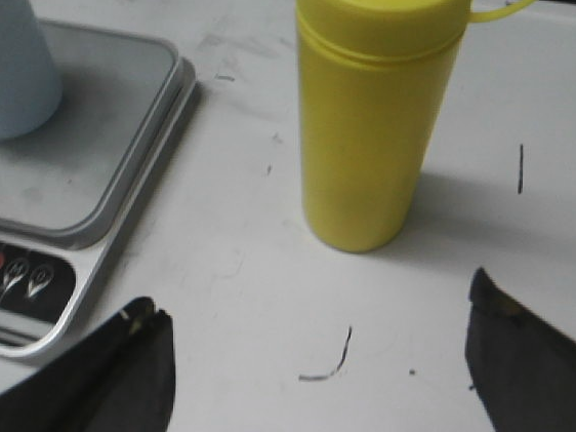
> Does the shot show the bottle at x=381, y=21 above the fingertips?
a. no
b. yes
b
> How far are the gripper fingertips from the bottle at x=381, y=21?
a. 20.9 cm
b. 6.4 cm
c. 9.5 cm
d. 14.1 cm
c
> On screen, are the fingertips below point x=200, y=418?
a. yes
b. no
b
